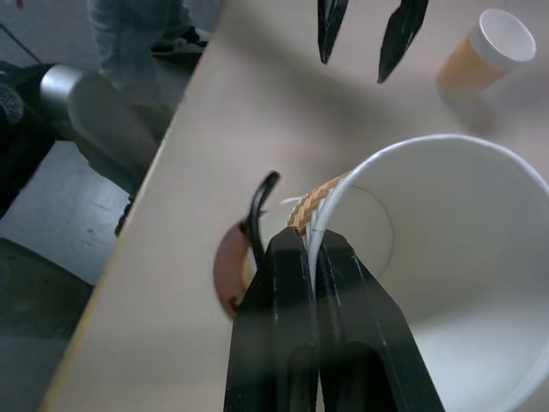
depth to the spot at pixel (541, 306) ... 87 mm.
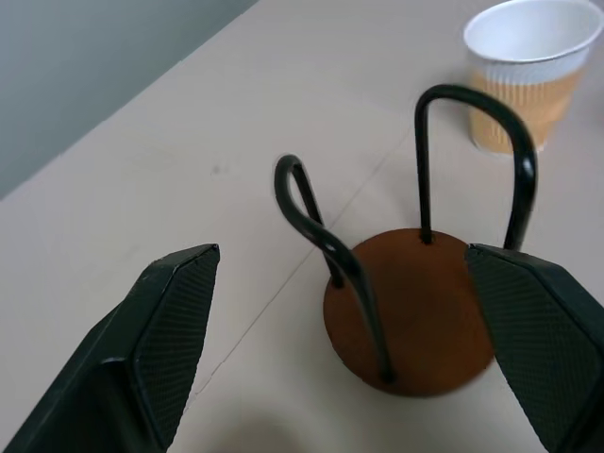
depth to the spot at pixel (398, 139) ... 328 mm.
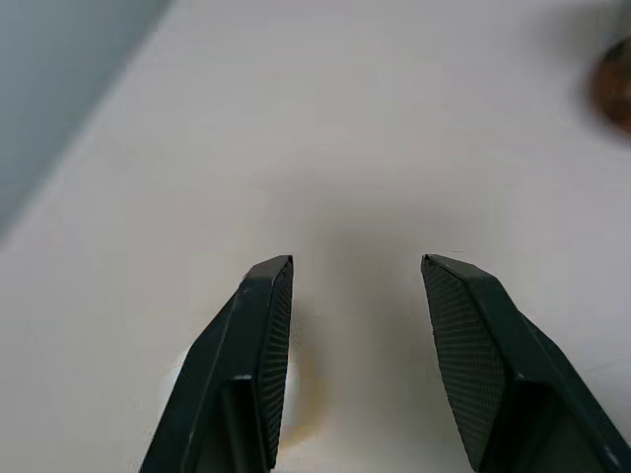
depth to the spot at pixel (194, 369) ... 63 mm.
